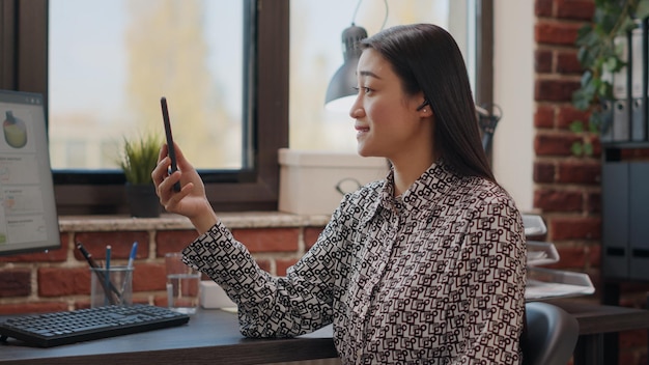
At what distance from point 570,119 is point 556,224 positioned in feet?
1.01

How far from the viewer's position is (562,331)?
1467 mm

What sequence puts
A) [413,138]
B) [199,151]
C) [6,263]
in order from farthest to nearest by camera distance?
[199,151] > [6,263] > [413,138]

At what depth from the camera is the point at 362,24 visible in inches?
99.9

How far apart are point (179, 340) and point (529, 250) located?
0.97 m

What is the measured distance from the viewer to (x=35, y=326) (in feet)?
5.21

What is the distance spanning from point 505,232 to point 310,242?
0.94 metres

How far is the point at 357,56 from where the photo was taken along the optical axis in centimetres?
211

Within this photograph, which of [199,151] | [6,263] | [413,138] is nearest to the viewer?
[413,138]

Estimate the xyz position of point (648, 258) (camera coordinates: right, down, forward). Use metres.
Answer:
(0.86, 0.20, 2.39)

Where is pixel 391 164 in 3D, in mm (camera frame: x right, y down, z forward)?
(127, -34, 1707)

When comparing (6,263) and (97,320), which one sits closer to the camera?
(97,320)

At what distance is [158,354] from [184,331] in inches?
8.1

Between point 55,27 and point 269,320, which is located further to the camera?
point 55,27

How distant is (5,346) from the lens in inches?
60.1

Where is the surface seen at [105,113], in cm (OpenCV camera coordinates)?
(-55, -17, 228)

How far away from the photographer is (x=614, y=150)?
2568mm

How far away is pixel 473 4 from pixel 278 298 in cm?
135

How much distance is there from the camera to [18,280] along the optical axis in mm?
2016

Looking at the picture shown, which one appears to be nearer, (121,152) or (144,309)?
(144,309)

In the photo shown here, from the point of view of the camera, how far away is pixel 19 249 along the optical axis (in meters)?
1.75

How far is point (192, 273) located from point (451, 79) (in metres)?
0.75

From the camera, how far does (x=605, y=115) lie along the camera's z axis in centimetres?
250
